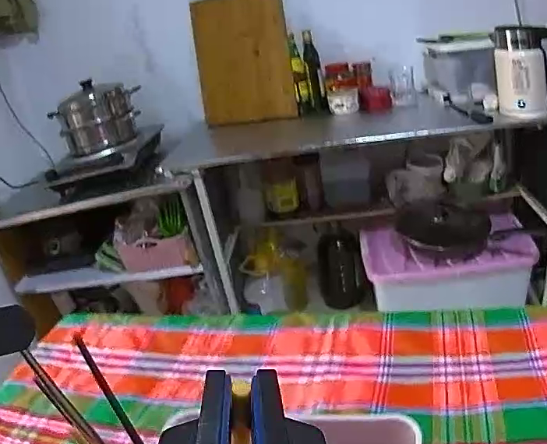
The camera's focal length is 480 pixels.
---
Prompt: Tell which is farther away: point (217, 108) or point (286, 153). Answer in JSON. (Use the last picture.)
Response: {"estimate": "point (217, 108)"}

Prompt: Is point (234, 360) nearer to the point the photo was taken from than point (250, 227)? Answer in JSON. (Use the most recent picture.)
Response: {"estimate": true}

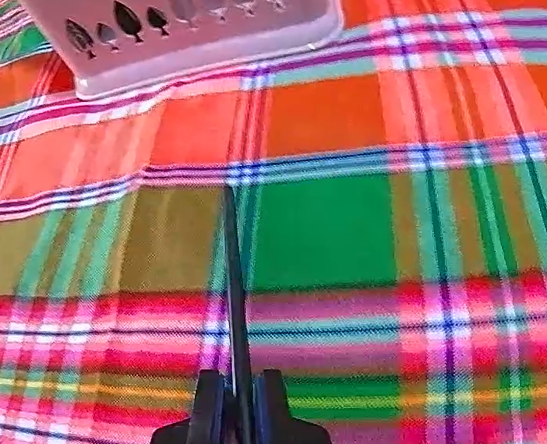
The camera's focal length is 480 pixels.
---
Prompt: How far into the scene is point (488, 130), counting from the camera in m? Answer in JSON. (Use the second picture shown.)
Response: {"estimate_m": 0.16}

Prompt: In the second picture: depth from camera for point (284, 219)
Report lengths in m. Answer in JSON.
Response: {"estimate_m": 0.16}

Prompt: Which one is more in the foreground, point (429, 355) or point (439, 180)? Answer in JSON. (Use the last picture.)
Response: {"estimate": "point (429, 355)"}

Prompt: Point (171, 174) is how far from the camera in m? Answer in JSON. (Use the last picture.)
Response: {"estimate_m": 0.19}

